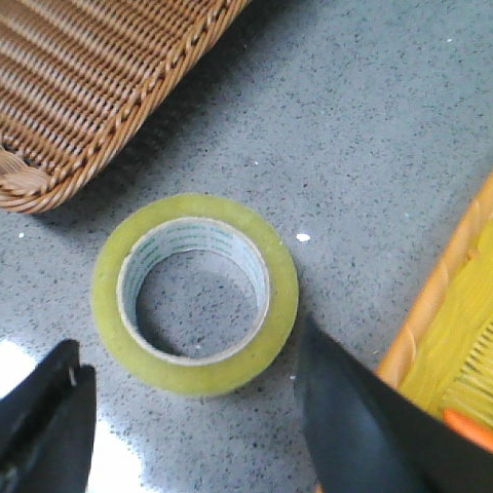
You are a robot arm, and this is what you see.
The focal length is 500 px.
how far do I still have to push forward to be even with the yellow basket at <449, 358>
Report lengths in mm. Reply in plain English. 125 millimetres from the fingertips.
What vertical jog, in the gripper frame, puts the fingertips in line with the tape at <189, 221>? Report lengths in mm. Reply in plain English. You'd move 22 millimetres down.
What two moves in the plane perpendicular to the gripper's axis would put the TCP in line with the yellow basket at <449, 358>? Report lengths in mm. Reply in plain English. Move 133 millimetres right and 80 millimetres down.
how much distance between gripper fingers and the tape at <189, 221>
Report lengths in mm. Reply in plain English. Something like 172 millimetres.
